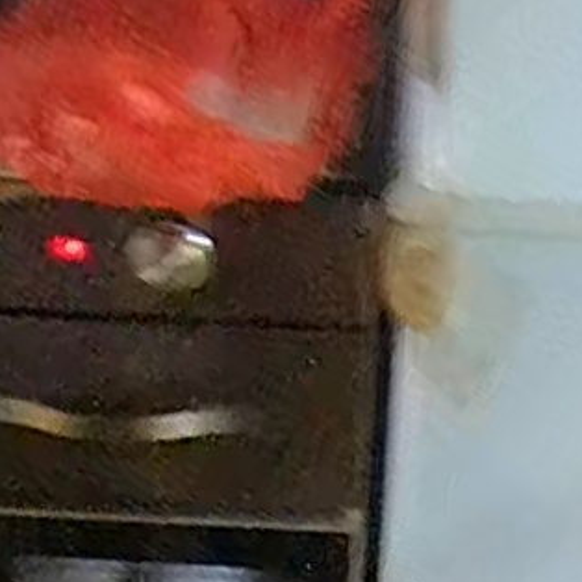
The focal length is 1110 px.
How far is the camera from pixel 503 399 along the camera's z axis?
78.5 cm

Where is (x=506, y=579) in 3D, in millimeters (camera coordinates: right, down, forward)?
(180, 240, 899)

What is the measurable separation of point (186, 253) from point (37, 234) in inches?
3.54

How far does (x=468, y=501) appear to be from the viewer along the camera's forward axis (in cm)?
83.9

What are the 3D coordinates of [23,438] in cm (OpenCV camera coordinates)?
(-18.5, 10.2, 77.4)

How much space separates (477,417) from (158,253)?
0.843 feet

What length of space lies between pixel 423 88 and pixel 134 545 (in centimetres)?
44.5

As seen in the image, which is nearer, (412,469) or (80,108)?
(80,108)

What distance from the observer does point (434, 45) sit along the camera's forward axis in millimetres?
786

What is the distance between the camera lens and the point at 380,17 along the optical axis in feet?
2.59

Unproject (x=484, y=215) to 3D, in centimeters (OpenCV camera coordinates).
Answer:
(12.6, -4.9, 72.4)

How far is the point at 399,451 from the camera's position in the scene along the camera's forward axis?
833 mm

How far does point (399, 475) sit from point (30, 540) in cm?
29.2

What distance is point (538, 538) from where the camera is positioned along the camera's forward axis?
2.856 feet

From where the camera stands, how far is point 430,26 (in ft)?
2.60

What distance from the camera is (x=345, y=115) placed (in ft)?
2.40

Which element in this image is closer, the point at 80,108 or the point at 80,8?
the point at 80,108

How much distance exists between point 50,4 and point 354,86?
0.24 m

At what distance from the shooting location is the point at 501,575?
897 mm

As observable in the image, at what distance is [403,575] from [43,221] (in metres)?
0.42
